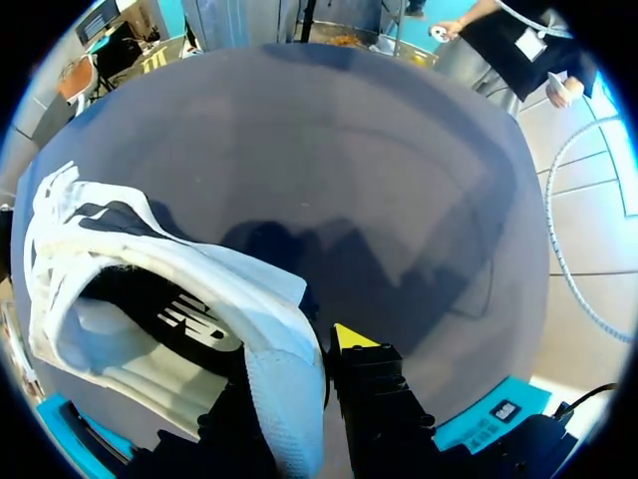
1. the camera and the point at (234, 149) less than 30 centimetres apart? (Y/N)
Y
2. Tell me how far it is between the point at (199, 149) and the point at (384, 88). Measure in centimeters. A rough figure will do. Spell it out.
twenty-six centimetres
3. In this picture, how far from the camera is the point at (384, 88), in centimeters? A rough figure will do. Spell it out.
twenty-three centimetres
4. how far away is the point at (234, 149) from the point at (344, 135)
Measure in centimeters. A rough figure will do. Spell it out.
twelve centimetres
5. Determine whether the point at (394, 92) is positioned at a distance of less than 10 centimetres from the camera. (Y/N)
N
